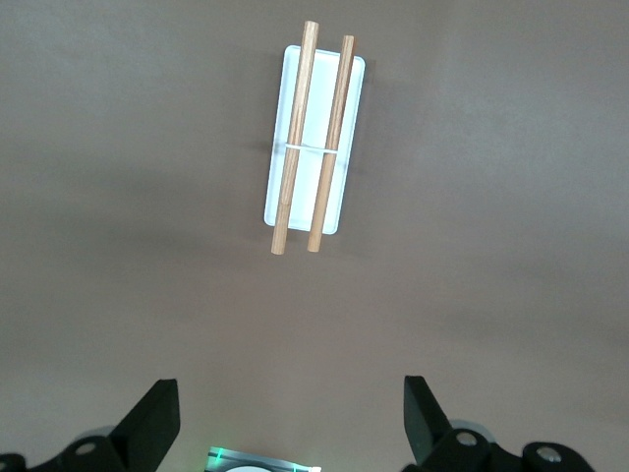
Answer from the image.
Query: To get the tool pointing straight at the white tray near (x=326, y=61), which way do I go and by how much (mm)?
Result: 22 mm to the right; 265 mm up
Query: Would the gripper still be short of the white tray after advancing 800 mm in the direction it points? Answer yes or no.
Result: no
